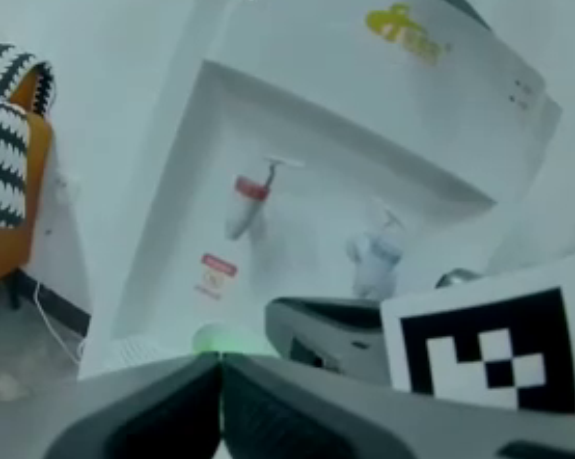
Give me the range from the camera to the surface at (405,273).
11.0 inches
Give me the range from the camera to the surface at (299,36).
7.3 inches
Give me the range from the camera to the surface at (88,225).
22.9 inches
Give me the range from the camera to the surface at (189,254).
10.9 inches
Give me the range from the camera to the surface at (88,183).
21.7 inches
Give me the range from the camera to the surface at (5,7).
16.4 inches
